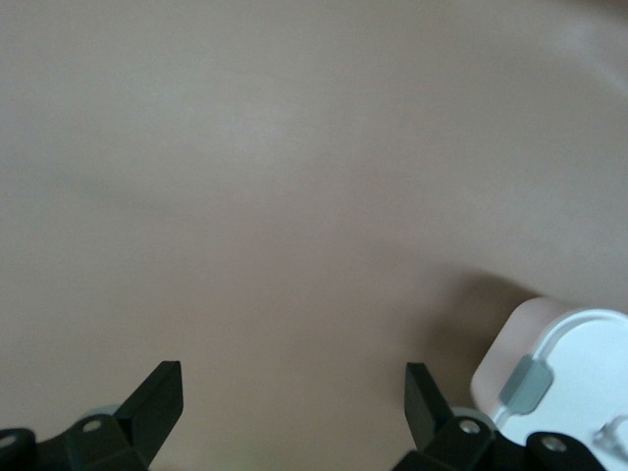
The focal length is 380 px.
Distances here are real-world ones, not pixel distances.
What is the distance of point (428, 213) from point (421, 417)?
1.519ft

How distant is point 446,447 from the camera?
95 millimetres

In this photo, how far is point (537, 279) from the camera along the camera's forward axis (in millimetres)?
558

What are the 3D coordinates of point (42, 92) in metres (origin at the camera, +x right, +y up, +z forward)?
(-0.422, 0.226, 0.580)

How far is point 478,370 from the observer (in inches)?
21.95

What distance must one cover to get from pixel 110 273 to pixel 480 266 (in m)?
0.579

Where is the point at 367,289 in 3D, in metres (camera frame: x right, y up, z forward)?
(0.077, -0.077, 0.581)

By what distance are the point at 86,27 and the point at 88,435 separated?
2.146ft

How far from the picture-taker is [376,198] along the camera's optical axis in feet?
1.843

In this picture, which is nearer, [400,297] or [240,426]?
[400,297]

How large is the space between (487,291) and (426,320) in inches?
3.91

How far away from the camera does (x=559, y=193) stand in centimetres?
53.9

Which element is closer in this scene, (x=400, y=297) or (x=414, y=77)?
(x=414, y=77)

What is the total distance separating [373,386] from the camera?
1.972 ft

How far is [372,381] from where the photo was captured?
1.969 feet

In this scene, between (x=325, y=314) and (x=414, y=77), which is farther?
(x=325, y=314)

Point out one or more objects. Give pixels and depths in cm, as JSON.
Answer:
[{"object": "box", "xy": [563, 358], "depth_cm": 41.5}, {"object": "grey clip", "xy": [522, 383], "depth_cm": 42.0}]

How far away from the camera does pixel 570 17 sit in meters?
0.508
